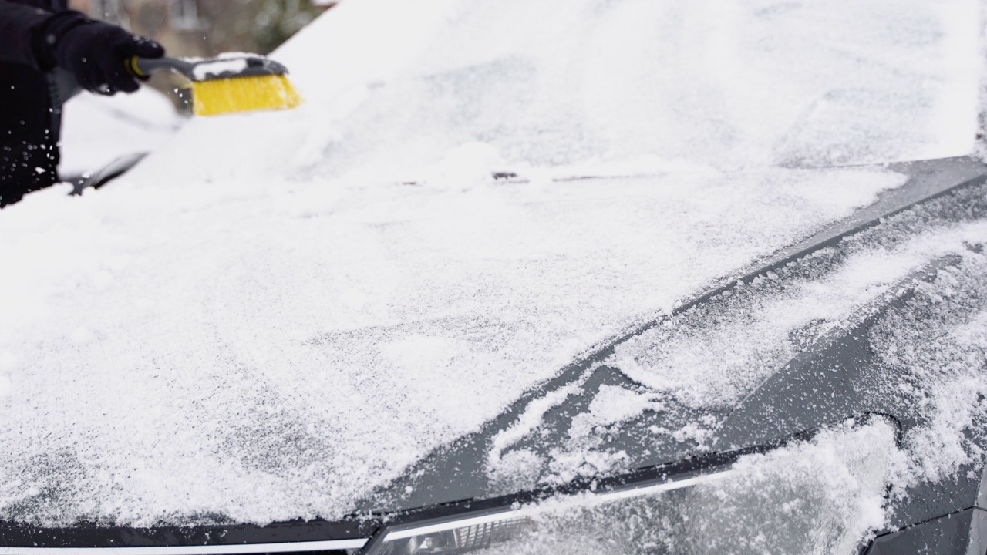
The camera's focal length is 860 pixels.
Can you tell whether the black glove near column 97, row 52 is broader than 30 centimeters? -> No.
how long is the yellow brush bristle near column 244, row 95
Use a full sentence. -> The longest side of the yellow brush bristle near column 244, row 95 is approximately 21 centimeters.
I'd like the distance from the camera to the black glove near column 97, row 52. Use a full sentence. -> The distance from the camera to the black glove near column 97, row 52 comes out to 172 centimeters.
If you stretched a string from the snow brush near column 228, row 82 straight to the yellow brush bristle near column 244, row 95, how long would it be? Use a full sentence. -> In the real scene, the snow brush near column 228, row 82 and the yellow brush bristle near column 244, row 95 are separated by 4 centimeters, point to point.
